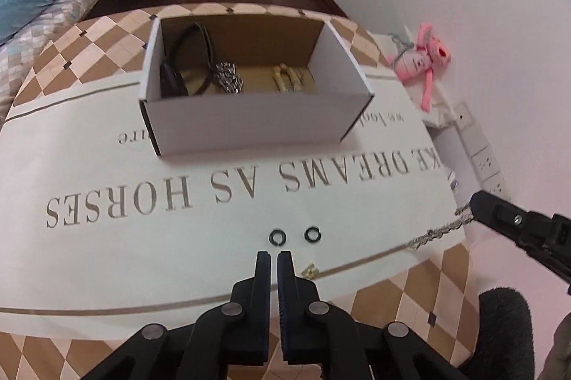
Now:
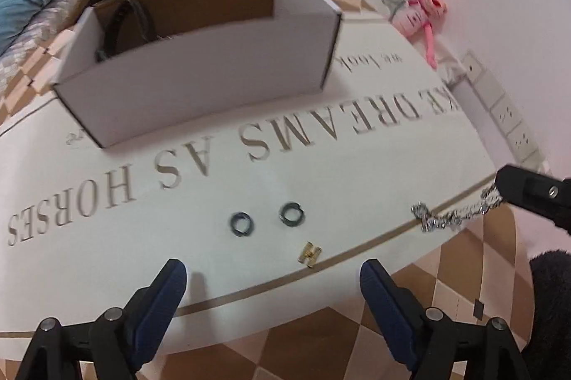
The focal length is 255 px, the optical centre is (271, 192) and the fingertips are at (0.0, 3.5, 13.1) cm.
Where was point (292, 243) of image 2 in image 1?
[310, 255]
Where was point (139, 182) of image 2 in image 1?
[195, 193]
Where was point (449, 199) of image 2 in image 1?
[420, 236]
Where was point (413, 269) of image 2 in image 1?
[387, 282]
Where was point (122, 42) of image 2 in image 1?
[178, 57]
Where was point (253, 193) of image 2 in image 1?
[287, 216]
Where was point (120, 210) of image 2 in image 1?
[178, 214]
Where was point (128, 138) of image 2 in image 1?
[184, 152]
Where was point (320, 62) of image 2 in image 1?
[347, 124]
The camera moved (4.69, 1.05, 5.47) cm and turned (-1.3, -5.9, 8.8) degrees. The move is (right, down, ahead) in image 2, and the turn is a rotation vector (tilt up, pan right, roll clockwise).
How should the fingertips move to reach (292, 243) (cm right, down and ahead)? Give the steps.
In image 1: (310, 255)
Lens distortion: small
With the camera's turn undone = (310, 255) rotated by (1.3, 5.9, -8.8) degrees = (346, 241)
Disparity in x = 346 - 292 = 54 px
Pixels from centre = 346 - 271 = 75 px
Depth = (focal length * move right - pixels from centre * move ahead) / disparity = (255 * 4.69 - 75 * 5.47) / 54 = (1195.95 - 410.25) / 54 = 785.7 / 54 = 14.6 cm
Right of the camera = (x - centre x) * depth / focal length = (292 - 271) * 14.6 / 255 = 1.2 cm
Down from the camera = (y - centre y) * depth / focal length = (243 - 192) * 14.6 / 255 = 2.9 cm
From the fingertips = (right, down, depth) - fingertips = (1.2, 2.9, 14.6) - (0.0, 3.5, 13.1) = (1.2, -0.6, 1.5) cm
Between the fingers? no
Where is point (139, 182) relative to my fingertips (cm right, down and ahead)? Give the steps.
In image 1: (195, 193)
Lens distortion: too large to triangulate
Estimated depth ~ 15.1 cm
Right of the camera ~ -8.6 cm
Down from the camera ~ -0.6 cm
From the fingertips = (right, down, depth) - fingertips = (-8.6, -0.6, 15.1) - (0.0, 3.5, 13.1) = (-8.6, -4.1, 2.0) cm
Between the fingers? no
